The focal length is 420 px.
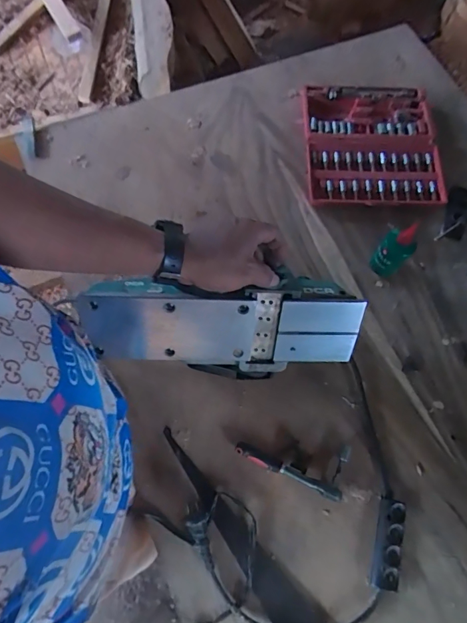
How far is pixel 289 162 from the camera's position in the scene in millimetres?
758

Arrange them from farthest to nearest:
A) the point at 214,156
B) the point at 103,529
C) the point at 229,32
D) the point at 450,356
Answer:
1. the point at 229,32
2. the point at 214,156
3. the point at 450,356
4. the point at 103,529

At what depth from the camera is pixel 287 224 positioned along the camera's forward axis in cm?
72.2

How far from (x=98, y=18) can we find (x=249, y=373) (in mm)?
1363

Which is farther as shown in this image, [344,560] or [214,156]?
[214,156]

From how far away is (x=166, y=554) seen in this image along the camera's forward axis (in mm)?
540

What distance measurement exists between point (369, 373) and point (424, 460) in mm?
137

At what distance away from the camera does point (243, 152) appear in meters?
0.768

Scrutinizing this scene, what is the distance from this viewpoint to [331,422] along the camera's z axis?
0.606 metres

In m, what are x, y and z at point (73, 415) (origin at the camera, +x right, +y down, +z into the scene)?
(-0.120, 0.078, 0.316)

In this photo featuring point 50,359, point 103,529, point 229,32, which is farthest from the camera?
point 229,32

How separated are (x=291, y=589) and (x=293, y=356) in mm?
293

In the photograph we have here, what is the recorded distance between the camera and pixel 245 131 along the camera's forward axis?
0.784 m

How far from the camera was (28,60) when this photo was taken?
1273mm

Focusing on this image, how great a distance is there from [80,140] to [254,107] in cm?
34.4

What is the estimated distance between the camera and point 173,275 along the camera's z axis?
0.426m

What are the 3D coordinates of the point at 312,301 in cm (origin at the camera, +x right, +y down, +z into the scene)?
(9.7, -1.2, 52.0)

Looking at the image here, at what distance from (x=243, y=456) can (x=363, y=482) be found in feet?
0.551

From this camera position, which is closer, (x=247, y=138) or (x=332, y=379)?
(x=332, y=379)

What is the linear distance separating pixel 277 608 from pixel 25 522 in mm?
399

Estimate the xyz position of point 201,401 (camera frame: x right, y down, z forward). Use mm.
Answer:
(-45, 128, 604)

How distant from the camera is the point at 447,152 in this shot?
77.4cm

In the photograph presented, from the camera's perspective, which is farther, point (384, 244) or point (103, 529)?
point (384, 244)
